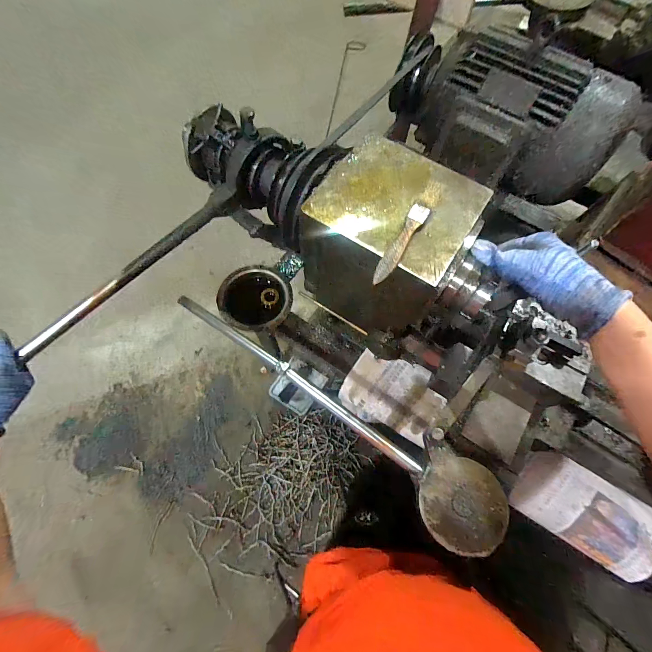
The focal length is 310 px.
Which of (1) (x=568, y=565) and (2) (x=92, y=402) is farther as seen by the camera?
(2) (x=92, y=402)

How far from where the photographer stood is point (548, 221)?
735mm

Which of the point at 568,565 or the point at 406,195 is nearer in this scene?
the point at 406,195

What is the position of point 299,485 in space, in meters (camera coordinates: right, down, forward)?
(-0.094, 0.581, 1.131)

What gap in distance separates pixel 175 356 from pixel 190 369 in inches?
3.58

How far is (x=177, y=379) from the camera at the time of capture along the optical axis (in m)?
1.307

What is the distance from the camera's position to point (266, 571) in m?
1.045

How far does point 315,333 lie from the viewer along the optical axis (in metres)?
0.618

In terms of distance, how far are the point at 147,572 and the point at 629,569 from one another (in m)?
1.303

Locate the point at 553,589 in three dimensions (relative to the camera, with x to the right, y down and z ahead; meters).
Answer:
(0.431, 0.499, 0.577)

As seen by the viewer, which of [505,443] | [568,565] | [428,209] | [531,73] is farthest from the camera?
[568,565]

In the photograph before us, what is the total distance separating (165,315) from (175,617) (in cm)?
108.3

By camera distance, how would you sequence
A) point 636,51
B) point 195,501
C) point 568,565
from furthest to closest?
point 195,501 → point 636,51 → point 568,565

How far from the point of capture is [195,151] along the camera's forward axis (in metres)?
0.454

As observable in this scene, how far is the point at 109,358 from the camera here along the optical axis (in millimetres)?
1284

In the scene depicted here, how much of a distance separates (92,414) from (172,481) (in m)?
0.450

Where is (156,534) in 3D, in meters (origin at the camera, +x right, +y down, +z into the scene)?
(-0.596, 0.735, 1.097)

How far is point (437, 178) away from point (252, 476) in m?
1.150

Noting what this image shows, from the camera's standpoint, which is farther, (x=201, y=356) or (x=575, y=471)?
(x=201, y=356)

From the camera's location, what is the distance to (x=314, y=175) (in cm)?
38.1

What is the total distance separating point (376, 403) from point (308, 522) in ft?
2.534

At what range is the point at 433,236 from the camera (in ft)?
1.117

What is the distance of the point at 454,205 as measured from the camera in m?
0.357
